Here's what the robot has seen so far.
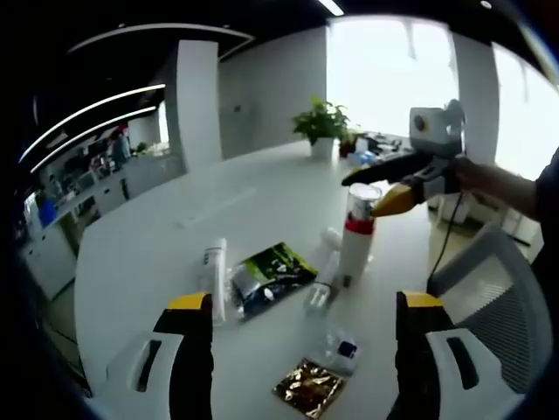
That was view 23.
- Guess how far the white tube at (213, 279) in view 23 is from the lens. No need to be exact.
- 27 centimetres
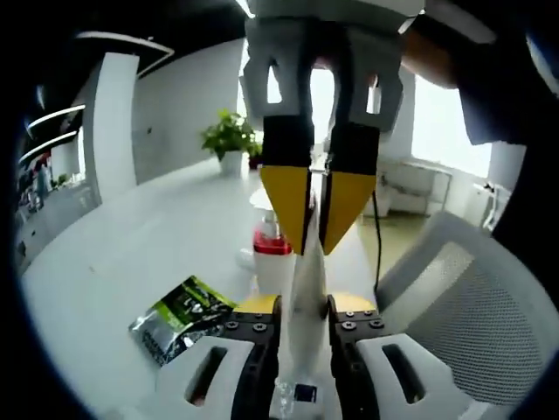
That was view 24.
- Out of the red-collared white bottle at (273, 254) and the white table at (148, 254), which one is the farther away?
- the white table
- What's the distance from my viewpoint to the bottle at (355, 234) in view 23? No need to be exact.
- 22 centimetres
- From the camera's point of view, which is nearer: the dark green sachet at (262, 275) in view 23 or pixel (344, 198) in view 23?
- the dark green sachet at (262, 275) in view 23
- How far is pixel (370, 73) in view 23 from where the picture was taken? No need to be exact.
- 166 centimetres
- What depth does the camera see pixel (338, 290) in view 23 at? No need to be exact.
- 27 centimetres
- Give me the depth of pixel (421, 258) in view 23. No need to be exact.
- 32 centimetres
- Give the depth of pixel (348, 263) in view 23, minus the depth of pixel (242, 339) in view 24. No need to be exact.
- 18 centimetres
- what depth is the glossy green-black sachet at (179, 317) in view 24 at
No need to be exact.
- 19 centimetres
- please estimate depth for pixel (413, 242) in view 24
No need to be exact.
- 24 centimetres
